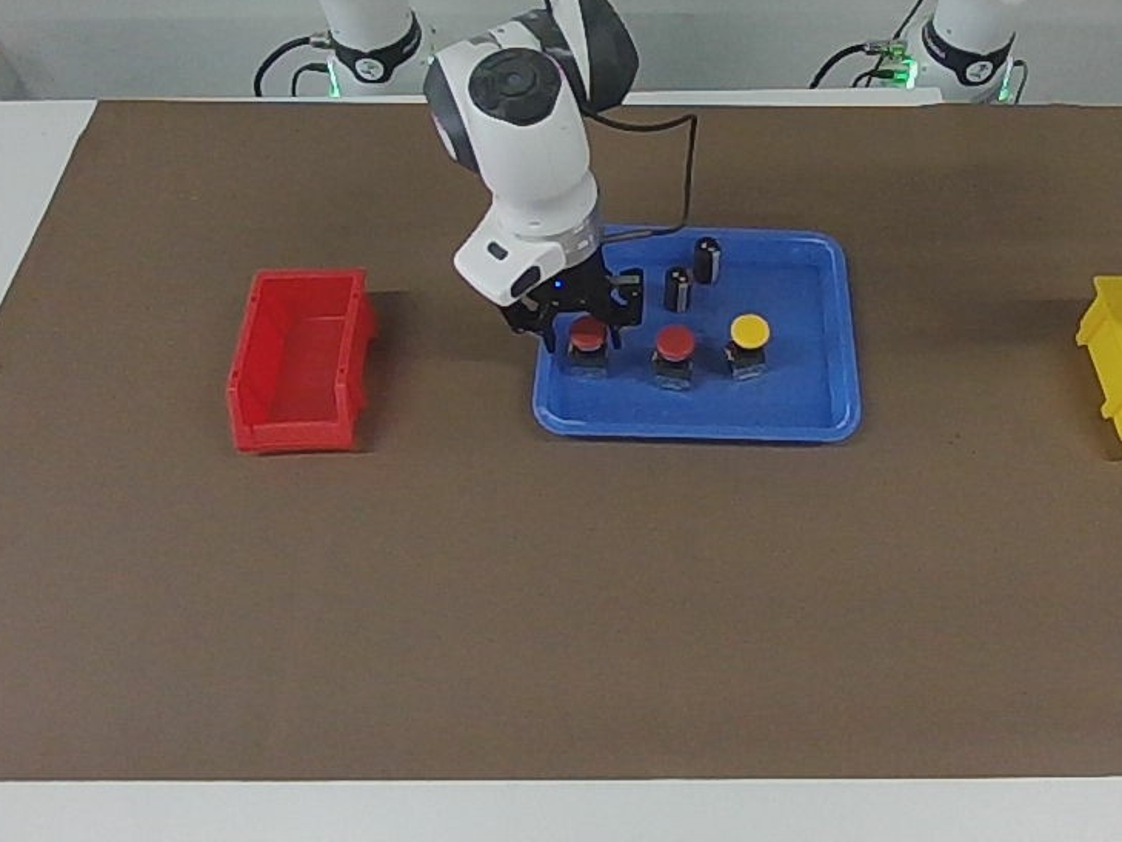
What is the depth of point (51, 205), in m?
1.122
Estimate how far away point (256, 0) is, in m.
1.832
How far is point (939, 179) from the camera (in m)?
1.176
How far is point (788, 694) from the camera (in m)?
0.826
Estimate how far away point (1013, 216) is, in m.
1.140
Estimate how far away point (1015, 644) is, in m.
0.855
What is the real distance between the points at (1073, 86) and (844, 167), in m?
1.174
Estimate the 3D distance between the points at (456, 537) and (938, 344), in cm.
54.8
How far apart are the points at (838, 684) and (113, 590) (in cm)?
66.3
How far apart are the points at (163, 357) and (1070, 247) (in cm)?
102.7
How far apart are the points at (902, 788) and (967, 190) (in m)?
0.680
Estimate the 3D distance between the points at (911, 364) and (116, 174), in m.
0.976
